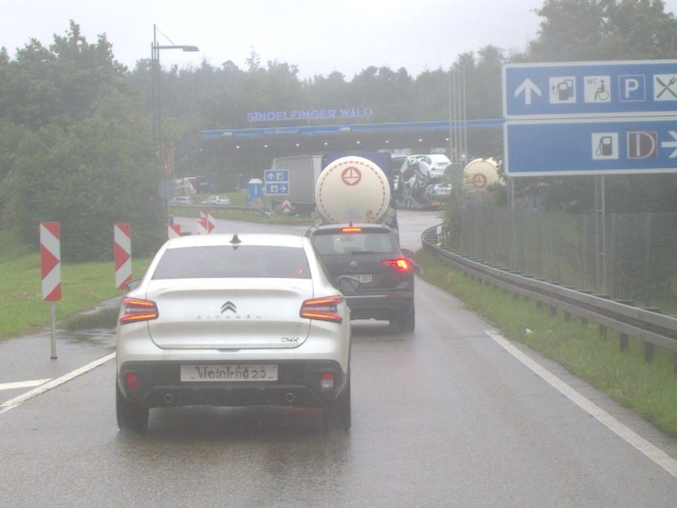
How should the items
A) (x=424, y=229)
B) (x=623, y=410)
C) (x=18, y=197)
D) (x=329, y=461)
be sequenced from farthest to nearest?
1. (x=424, y=229)
2. (x=18, y=197)
3. (x=623, y=410)
4. (x=329, y=461)

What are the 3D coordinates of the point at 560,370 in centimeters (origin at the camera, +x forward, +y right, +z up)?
(2150, 242, -126)

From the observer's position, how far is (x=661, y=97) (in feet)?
150

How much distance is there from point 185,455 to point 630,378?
723cm

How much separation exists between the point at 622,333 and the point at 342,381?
12122 millimetres

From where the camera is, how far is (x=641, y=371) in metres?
20.0

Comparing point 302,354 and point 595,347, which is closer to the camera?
point 302,354

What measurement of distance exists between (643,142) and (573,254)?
43.4 ft

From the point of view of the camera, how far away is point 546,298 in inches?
1394

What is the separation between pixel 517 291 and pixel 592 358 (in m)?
17.7

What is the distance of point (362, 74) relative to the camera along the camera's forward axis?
54.4m

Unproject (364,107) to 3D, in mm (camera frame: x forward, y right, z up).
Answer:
(54405, 712, 4011)

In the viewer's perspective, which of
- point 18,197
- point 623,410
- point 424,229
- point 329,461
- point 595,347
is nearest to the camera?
point 329,461

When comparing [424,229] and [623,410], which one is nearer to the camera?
[623,410]

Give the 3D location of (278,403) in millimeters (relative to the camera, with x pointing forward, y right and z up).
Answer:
(13719, -418, -1033)

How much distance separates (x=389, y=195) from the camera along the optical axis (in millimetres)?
54446

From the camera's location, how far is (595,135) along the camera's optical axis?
45.7 meters

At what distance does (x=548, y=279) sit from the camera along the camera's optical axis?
109 ft

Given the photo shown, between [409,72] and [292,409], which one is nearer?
[292,409]

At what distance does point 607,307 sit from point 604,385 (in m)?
4.68

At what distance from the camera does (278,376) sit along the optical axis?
1368 cm

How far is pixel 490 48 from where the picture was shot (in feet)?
150

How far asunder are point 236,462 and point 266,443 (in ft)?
0.95
